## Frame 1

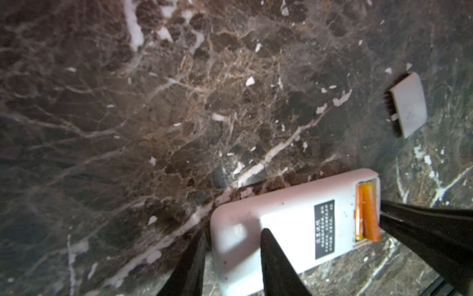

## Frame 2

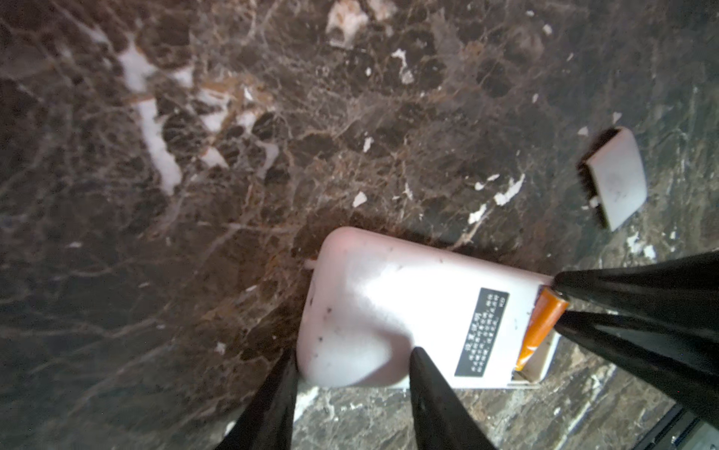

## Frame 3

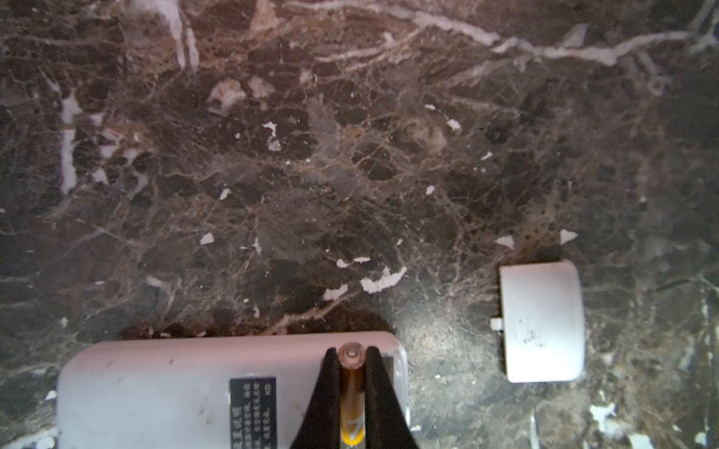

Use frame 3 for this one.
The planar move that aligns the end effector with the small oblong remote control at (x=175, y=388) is 7 cm to the left and 1 cm down.
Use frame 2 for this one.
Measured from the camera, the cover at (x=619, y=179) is 14 cm away.
